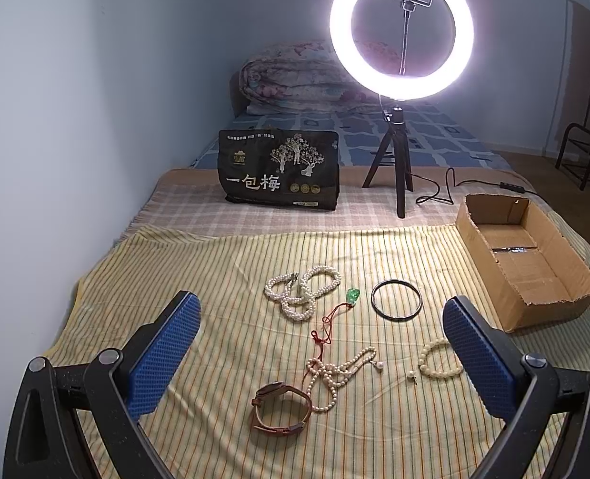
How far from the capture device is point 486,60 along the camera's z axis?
1.311 metres

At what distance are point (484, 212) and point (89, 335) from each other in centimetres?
69.0

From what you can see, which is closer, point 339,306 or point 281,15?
point 339,306

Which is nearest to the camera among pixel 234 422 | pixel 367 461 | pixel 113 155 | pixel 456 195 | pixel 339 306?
pixel 367 461

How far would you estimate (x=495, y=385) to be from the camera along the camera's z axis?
62mm

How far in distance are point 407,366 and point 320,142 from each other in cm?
39.4

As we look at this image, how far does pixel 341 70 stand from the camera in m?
1.067

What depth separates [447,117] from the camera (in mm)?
1199

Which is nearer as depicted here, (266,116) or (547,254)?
(547,254)

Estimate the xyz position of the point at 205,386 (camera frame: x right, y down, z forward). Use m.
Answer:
(-0.103, 0.167, 0.291)

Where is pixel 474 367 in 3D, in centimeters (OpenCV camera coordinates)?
(5.7, 4.4, 7.6)

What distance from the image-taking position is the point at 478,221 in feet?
1.560

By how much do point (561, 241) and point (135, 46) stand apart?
0.913 meters

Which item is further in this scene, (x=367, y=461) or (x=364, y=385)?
(x=364, y=385)

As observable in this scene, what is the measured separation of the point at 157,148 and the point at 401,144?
0.562 m

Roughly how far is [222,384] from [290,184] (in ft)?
1.221

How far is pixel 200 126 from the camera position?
2.918 feet

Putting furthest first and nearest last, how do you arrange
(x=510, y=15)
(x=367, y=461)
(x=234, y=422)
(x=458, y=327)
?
(x=510, y=15) → (x=234, y=422) → (x=367, y=461) → (x=458, y=327)

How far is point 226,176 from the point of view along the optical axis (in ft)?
1.864

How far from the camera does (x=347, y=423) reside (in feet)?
0.835

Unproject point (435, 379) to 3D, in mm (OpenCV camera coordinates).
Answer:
(152, 162, 276)

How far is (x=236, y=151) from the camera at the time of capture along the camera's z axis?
1.795 feet

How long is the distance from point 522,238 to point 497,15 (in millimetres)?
1755
